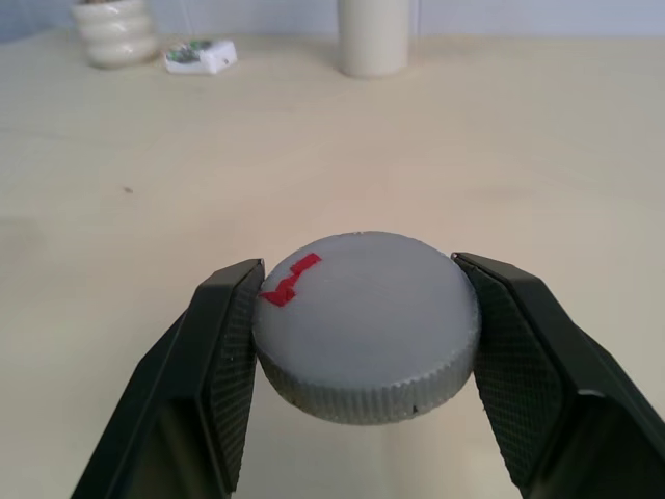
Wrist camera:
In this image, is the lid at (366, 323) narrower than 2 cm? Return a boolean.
false
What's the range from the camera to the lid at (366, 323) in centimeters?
7.8 cm
